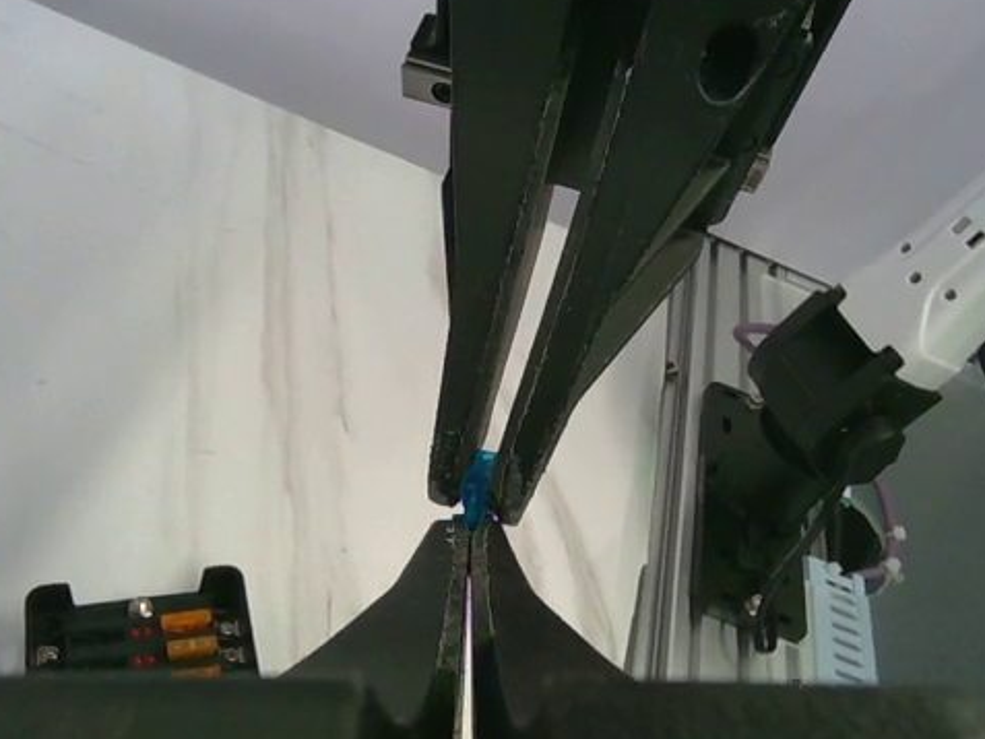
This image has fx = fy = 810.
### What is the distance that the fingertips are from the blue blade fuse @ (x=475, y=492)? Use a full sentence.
Measured at the fingertips, my distance to the blue blade fuse @ (x=475, y=492) is 0.6 in.

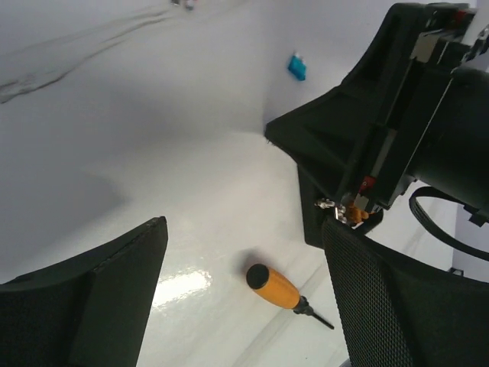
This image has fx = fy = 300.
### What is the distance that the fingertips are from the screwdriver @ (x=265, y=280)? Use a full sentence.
Measured at the fingertips, my distance to the screwdriver @ (x=265, y=280) is 3.2 in.

